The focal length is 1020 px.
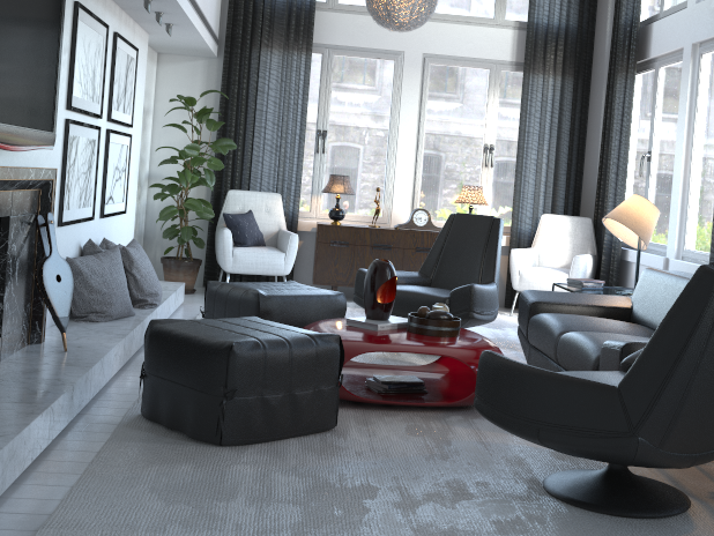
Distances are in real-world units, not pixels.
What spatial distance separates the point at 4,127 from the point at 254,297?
6.23 feet

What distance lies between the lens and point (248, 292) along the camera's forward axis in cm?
525

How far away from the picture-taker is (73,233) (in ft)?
17.6

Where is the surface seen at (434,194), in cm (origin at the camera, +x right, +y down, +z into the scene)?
(66, -62, 862)

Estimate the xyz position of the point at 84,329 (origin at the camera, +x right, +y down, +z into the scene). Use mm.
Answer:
(-1305, 293, 5020)

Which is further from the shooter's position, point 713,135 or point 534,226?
point 534,226

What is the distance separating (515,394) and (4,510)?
1511 millimetres

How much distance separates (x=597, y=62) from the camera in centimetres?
858

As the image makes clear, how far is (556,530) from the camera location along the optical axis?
2.99 m

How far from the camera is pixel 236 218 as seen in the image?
791 cm

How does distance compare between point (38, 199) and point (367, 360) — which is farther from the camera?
point (367, 360)

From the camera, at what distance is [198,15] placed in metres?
6.71

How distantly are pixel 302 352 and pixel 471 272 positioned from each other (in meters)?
2.65

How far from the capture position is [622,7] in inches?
319

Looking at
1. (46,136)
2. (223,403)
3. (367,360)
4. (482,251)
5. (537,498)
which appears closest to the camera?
(537,498)

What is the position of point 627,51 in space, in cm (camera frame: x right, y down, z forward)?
(212, -170, 785)

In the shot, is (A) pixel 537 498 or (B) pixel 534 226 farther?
(B) pixel 534 226

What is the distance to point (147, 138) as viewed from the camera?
8.27 meters

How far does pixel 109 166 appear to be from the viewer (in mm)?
6092

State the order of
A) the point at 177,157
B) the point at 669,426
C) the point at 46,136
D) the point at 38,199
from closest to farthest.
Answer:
the point at 669,426, the point at 46,136, the point at 38,199, the point at 177,157

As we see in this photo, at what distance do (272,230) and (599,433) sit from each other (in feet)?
18.1

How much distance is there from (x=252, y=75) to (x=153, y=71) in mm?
794

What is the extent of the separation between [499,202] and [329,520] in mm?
5983
